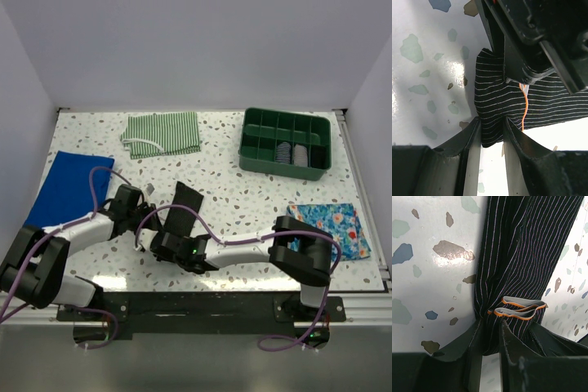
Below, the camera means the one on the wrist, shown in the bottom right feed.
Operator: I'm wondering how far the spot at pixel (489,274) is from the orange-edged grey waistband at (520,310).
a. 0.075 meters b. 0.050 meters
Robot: b
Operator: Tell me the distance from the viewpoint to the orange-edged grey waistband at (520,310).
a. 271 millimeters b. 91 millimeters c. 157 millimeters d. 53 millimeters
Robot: c
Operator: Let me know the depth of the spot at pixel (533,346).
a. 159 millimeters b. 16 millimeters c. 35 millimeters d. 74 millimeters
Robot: a
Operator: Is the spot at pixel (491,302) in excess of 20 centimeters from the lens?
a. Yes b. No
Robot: b
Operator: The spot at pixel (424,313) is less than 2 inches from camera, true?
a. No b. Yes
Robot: a
